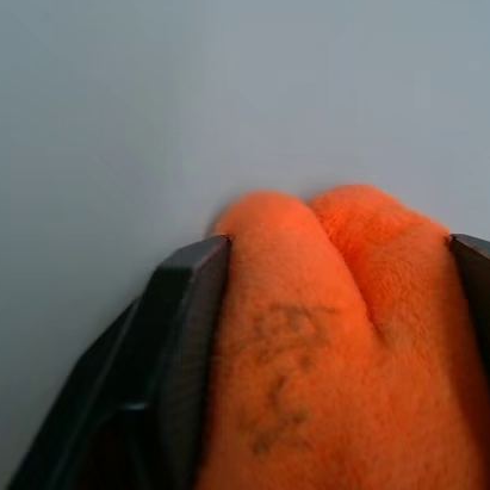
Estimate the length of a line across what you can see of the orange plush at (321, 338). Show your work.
Actual size ≈ 4.4 cm
Opposite edges: (218, 338), (473, 338)
Apparent size = 473 - 218 = 255 px
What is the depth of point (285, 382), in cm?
7.0
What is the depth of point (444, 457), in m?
0.066
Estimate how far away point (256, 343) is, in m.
0.074
